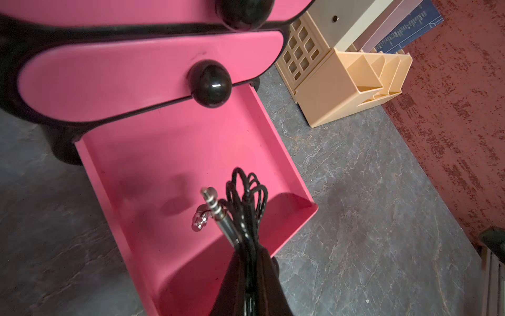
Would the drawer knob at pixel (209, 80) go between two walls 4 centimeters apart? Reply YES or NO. YES.
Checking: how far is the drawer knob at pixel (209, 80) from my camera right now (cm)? ~11.7 centimeters.
